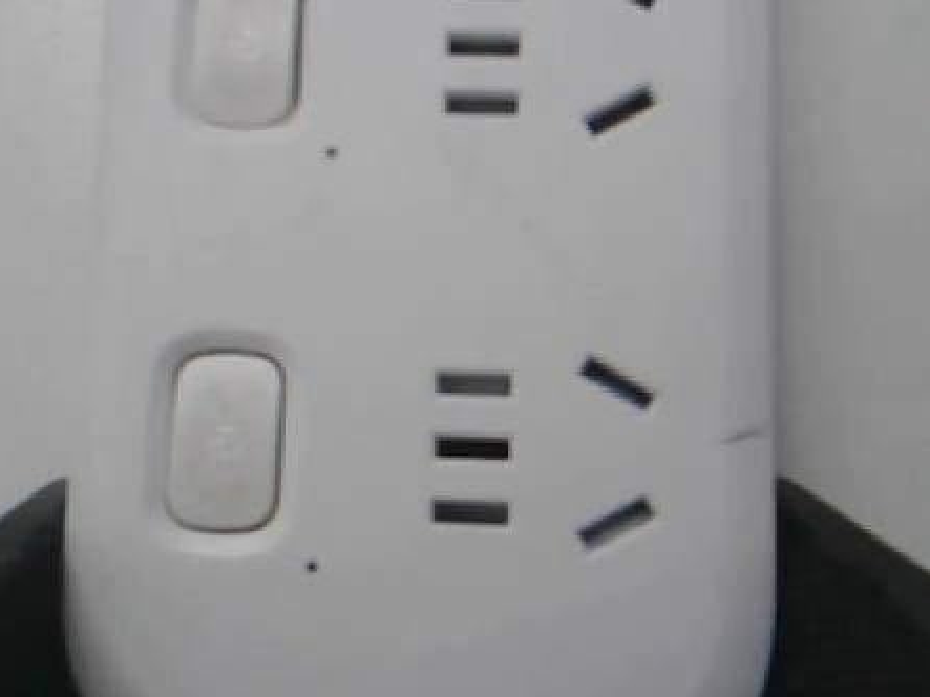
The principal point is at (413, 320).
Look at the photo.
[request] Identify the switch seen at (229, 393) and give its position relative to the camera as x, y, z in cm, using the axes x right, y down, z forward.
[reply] -1.8, 0.7, 9.9
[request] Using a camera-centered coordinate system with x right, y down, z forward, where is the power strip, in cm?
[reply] 0.1, 1.8, 9.6
